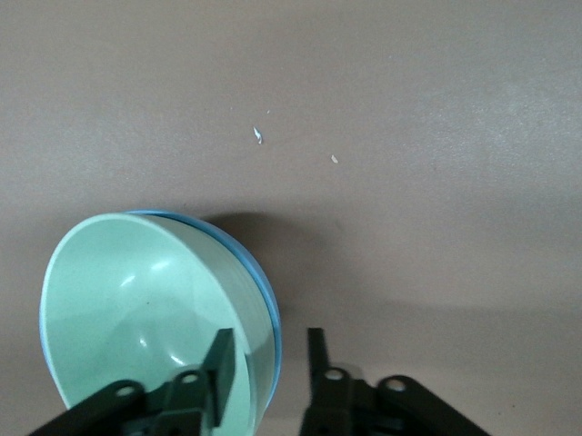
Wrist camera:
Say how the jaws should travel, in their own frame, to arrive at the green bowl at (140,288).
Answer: Left: 81 mm / up: 12 mm / forward: 51 mm.
